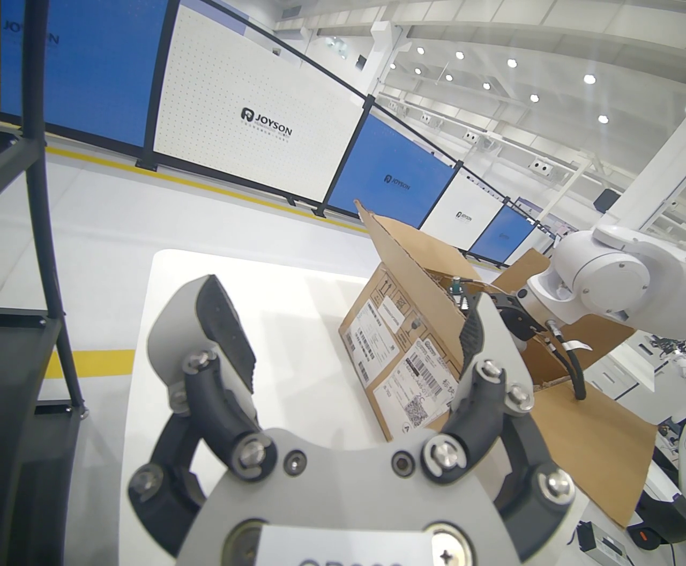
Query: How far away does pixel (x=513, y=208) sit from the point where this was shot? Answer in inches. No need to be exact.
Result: 151in
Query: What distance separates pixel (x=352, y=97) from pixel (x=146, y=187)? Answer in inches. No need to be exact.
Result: 71in
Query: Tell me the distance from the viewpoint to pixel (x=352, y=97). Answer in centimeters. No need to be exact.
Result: 221cm
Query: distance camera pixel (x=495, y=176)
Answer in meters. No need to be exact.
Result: 5.71m
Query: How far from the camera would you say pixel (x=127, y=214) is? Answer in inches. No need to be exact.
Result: 54in
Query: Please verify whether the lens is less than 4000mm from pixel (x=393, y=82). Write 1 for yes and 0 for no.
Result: 0
